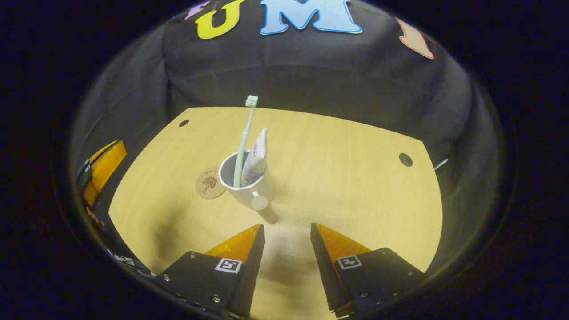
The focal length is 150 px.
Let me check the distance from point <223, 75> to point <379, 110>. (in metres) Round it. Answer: They're about 0.64 m apart.
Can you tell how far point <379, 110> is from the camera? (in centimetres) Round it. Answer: Its depth is about 39 cm.
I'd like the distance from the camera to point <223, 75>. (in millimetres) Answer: Approximately 456 mm.
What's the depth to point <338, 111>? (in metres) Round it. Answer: Estimated at 0.46 m.
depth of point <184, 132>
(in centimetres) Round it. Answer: Estimated at 47 cm.
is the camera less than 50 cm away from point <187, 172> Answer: yep
